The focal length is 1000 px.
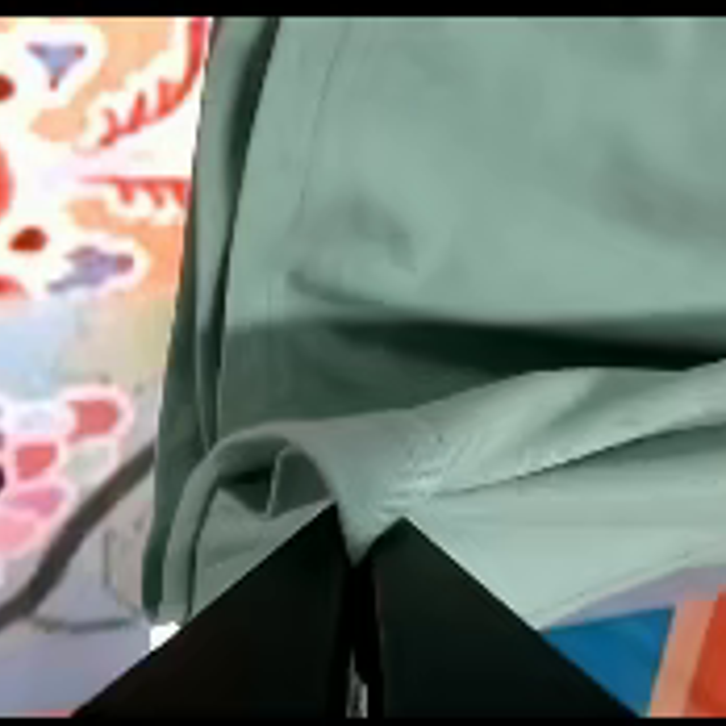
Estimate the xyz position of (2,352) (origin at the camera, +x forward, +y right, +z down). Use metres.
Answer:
(0.239, -0.086, -0.003)

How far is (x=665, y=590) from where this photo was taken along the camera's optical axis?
0.357 m

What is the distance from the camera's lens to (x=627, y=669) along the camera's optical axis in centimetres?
37.0

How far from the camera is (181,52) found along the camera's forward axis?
0.223 metres

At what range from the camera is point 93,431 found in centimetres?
25.6

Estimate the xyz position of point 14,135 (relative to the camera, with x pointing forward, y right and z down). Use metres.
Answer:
(0.220, -0.076, -0.050)

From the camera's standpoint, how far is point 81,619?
0.280 m

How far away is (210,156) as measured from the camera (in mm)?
232

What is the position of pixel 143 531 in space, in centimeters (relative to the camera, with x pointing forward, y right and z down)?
(27.4, -6.0, 4.6)

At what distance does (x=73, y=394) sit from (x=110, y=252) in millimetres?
38

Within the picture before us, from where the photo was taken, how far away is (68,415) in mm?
252

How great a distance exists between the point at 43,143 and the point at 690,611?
27.7 centimetres

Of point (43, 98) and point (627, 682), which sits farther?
point (627, 682)

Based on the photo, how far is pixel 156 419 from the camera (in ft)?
0.855

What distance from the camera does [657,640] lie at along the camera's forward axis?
0.368m

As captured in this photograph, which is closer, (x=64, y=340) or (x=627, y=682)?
(x=64, y=340)

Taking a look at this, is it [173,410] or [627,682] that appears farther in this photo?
[627,682]

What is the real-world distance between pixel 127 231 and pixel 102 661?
0.131m

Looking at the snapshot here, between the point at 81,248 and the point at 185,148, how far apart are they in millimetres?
34

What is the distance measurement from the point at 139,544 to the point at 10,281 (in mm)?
84

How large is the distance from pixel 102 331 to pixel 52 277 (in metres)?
0.018
